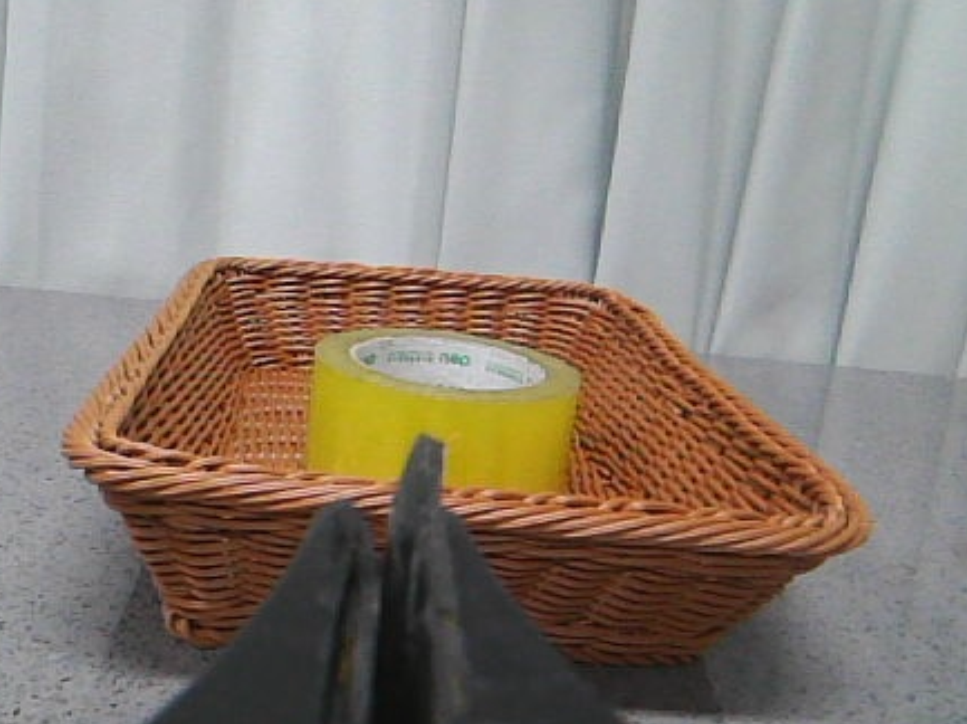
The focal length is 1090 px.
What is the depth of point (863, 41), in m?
0.777
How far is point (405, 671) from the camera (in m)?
0.098
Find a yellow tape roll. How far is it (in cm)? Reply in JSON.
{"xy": [387, 385], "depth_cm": 40.7}
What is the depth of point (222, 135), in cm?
77.1
